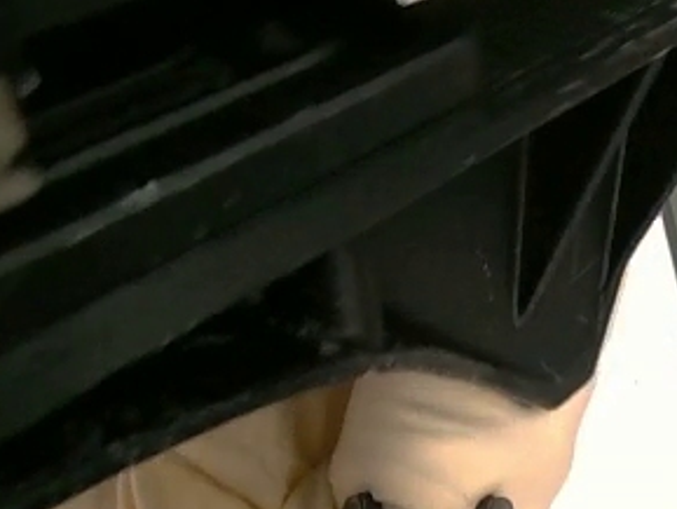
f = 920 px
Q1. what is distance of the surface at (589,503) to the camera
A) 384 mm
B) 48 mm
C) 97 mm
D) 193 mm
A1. D

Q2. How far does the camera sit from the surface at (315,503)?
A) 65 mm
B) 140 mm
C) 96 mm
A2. B

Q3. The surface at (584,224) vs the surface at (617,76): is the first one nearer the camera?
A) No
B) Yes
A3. A

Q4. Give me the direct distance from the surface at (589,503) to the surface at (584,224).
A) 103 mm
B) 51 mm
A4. A

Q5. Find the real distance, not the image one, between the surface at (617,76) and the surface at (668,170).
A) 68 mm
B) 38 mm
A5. B

